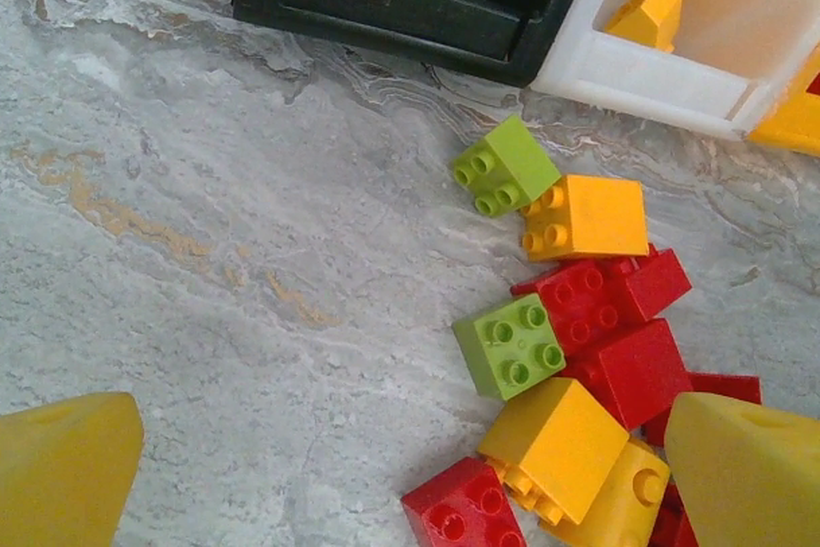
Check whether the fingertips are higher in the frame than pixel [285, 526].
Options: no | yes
yes
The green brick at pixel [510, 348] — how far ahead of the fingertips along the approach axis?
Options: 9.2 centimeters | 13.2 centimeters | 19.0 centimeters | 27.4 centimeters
9.2 centimeters
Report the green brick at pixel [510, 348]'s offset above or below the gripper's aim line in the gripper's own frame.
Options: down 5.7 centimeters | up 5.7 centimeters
down 5.7 centimeters
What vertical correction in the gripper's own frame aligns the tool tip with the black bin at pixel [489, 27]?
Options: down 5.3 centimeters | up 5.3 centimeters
up 5.3 centimeters
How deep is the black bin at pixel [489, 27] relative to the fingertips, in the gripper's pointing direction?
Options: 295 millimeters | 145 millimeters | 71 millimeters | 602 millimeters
145 millimeters
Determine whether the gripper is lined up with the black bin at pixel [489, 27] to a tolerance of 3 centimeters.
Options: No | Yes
No
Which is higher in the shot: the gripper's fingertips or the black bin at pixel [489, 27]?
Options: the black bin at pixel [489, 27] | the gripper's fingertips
the black bin at pixel [489, 27]
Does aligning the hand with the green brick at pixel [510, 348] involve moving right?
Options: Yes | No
Yes
